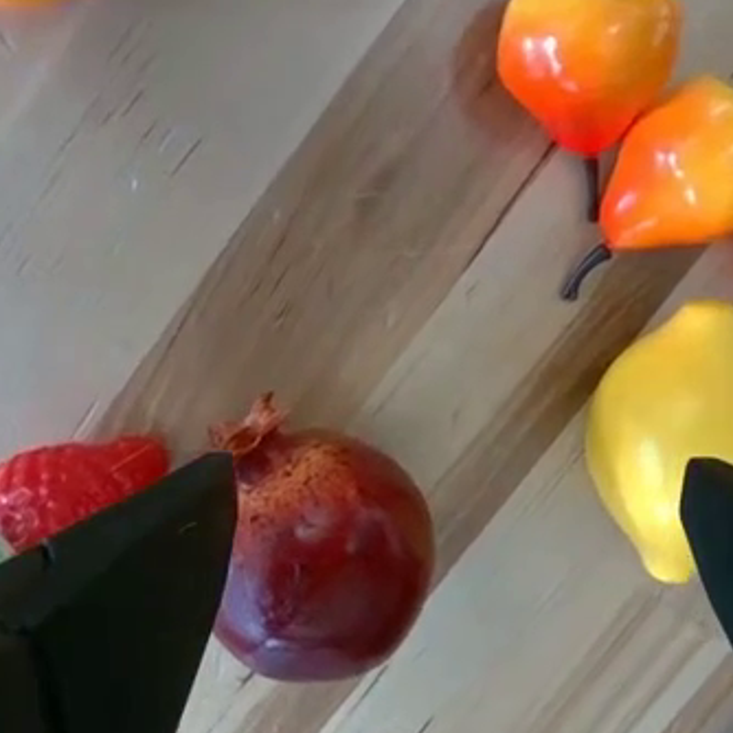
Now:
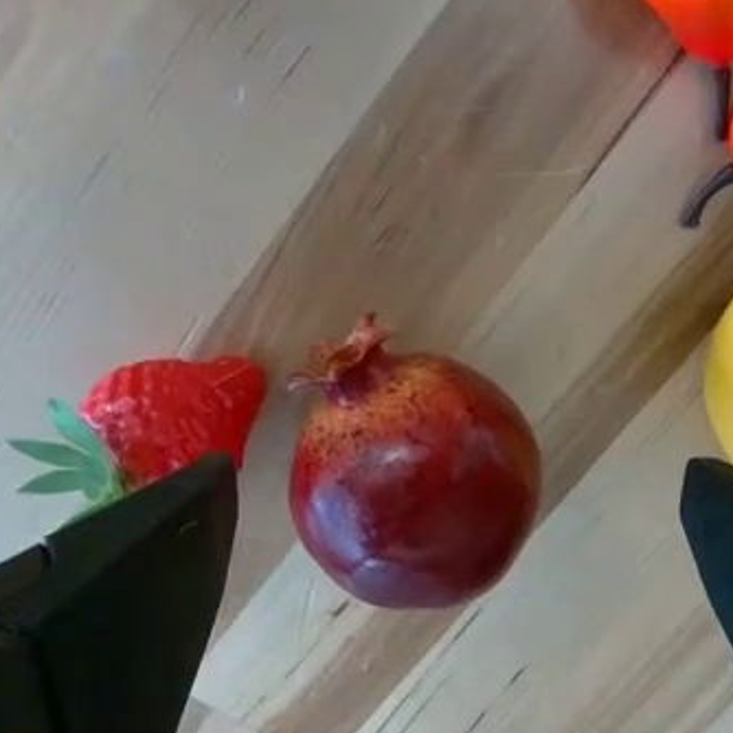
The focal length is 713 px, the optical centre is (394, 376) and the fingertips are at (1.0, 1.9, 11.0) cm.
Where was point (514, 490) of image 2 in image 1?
[407, 564]
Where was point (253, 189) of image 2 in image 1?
[150, 272]
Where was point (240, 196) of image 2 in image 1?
[137, 278]
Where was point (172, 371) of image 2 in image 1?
[70, 457]
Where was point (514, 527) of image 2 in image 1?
[408, 600]
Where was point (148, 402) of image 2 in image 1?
[45, 492]
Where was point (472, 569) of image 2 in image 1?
[370, 642]
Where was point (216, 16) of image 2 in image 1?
[108, 107]
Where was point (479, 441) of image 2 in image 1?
[371, 521]
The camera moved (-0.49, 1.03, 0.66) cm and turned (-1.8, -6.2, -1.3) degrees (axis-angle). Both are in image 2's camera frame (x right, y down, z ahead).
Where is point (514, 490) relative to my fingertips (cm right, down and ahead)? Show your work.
Match in image 1: (407, 564)
Lens distortion: small
With the camera's turn undone = (407, 564) rotated by (1.8, 6.2, 1.3) degrees = (480, 543)
Disparity in y = 543 - 490 = 53 px
Pixels from centre = 543 - 376 = 167 px
Depth = (focal length · move down - pixels from centre · move ahead) / disparity = (713 · 1.03 - 167 · 0.66) / 53 = (734.39 - 110.22) / 53 = 624.17 / 53 = 11.8 cm
Right of the camera = (x - centre x) · depth / focal length = (514 - 394) · 11.8 / 713 = 2.0 cm
Down from the camera = (y - centre y) · depth / focal length = (490 - 376) · 11.8 / 713 = 1.9 cm
Offset = (right, down, depth) - fingertips = (2.0, 1.9, 11.8) - (1.0, 1.9, 11.0) = (1.0, 0.0, 0.8) cm
Between the fingers? maybe
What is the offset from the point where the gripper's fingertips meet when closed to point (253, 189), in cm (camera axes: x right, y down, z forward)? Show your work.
Match in image 1: (150, 272)
Lens distortion: small
With the camera's turn undone = (150, 272) rotated by (1.8, 6.2, 1.3) degrees = (235, 248)
Disparity in y = 248 - 189 = 59 px
Pixels from centre = 248 - 376 = -128 px
Depth = (focal length · move down - pixels from centre · move ahead) / disparity = (713 · 1.03 - (-128) · 0.66) / 59 = (734.39 - (-84.48)) / 59 = 818.87 / 59 = 13.9 cm
Right of the camera = (x - centre x) · depth / focal length = (253 - 394) · 13.9 / 713 = -2.7 cm
Down from the camera = (y - centre y) · depth / focal length = (189 - 376) · 13.9 / 713 = -3.6 cm
Offset = (right, down, depth) - fingertips = (-2.7, -3.6, 13.9) - (1.0, 1.9, 11.0) = (-3.7, -5.5, 2.9) cm
Between the fingers? no
